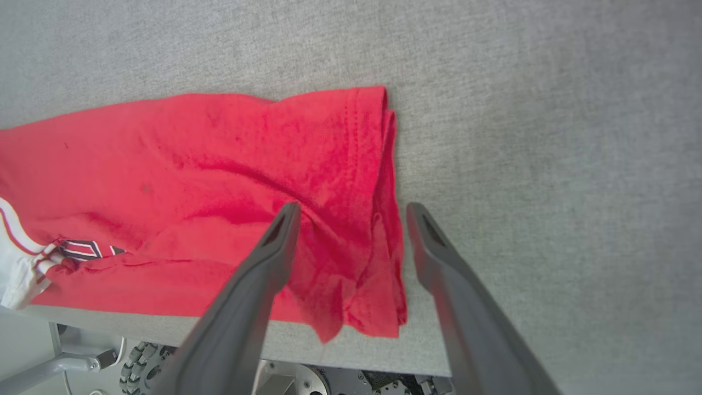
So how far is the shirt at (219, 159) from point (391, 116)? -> 0.100 m
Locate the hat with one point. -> I don't see the hat anywhere in the frame.
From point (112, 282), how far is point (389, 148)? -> I'd say 0.230 m.
